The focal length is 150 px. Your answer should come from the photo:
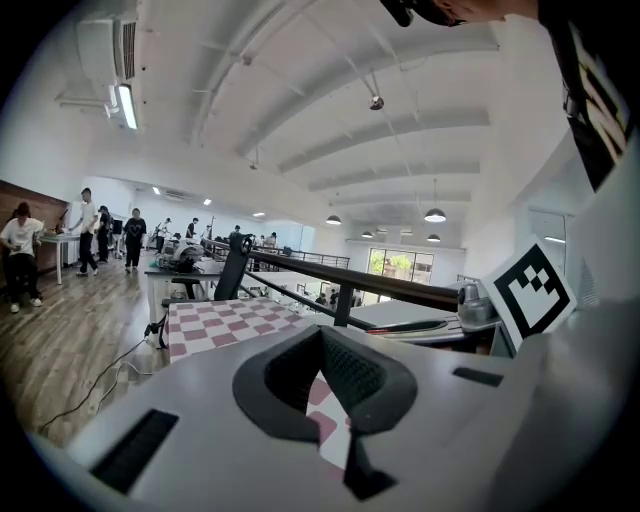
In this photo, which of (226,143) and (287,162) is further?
(287,162)

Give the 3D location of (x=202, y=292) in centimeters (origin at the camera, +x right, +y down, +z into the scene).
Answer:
(-207.8, 67.9, 225.7)

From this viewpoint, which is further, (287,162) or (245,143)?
(287,162)

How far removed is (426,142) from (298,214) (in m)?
4.659

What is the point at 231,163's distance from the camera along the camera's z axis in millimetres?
3666

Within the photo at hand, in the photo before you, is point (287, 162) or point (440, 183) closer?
point (440, 183)

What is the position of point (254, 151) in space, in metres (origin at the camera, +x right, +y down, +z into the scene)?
(-1.762, -2.810, 3.461)

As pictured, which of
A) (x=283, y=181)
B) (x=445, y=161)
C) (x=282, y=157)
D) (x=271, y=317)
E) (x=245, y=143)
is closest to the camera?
(x=271, y=317)

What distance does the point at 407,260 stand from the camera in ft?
18.041

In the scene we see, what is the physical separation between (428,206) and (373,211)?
205.9 cm

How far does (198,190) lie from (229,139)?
157.0 cm

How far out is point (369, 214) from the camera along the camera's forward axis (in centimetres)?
584.0

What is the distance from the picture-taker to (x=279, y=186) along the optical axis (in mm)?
4940

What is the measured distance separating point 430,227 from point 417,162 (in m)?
3.133

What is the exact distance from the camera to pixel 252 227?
5.545 meters

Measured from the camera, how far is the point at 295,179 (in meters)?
5.241

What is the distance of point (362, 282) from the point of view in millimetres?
630

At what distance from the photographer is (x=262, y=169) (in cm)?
433.2

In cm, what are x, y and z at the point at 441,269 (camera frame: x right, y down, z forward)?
(495.7, 61.2, 513.8)

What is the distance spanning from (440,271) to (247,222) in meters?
7.915

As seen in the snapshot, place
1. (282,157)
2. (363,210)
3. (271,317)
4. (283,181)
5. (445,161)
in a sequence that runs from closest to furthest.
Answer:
(271,317)
(445,161)
(282,157)
(283,181)
(363,210)

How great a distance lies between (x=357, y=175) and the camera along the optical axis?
4.365 m

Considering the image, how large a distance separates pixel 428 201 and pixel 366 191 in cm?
211.1
